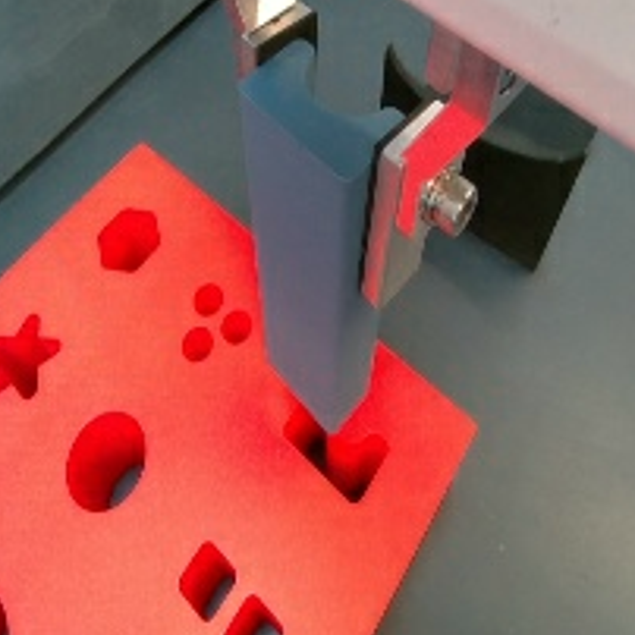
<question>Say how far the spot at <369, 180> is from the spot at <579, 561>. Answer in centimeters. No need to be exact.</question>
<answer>21 cm</answer>
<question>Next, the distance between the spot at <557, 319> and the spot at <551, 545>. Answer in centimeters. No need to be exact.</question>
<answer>10 cm</answer>
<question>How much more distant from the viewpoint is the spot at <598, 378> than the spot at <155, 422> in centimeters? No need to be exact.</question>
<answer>6 cm</answer>
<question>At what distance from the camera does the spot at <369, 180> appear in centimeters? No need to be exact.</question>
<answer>11 cm</answer>
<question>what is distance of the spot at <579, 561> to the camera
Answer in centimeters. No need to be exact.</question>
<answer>24 cm</answer>
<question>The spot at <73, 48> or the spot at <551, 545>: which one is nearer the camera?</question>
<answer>the spot at <551, 545></answer>
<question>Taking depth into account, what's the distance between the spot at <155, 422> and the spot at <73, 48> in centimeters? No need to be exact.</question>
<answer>27 cm</answer>
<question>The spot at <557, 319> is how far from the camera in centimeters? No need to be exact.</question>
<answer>30 cm</answer>
